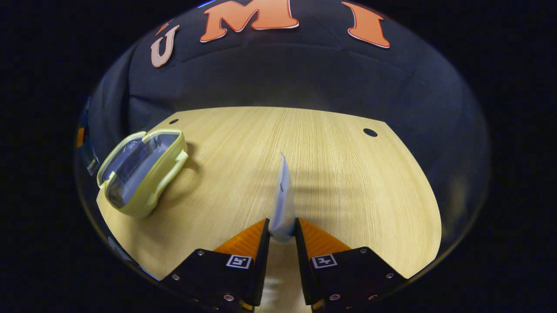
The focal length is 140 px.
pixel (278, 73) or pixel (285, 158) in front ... Pixel (285, 158)
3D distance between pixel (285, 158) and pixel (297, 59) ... 38.0 cm
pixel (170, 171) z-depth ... 23.9 cm
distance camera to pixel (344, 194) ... 23.8 cm
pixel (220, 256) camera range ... 6.3 cm
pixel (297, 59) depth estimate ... 34.8 cm
